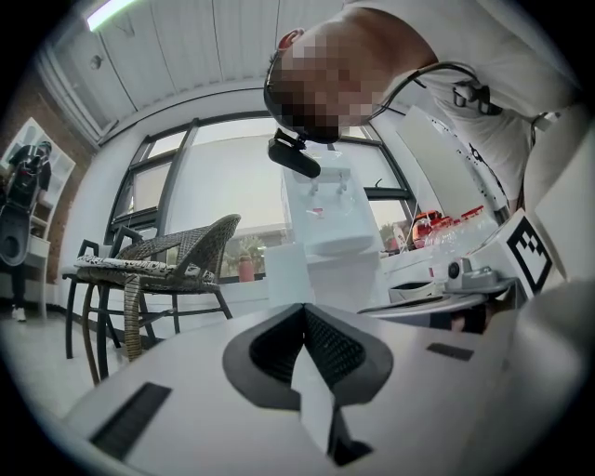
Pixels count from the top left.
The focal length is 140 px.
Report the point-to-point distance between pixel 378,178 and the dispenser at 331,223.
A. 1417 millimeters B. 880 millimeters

A

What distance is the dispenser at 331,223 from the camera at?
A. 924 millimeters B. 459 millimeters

B

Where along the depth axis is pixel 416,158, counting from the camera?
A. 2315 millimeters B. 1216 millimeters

B

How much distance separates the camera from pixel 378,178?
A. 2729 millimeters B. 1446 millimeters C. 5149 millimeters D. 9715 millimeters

B

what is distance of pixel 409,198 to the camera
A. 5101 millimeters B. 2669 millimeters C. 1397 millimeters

C

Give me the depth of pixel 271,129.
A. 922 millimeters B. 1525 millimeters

B

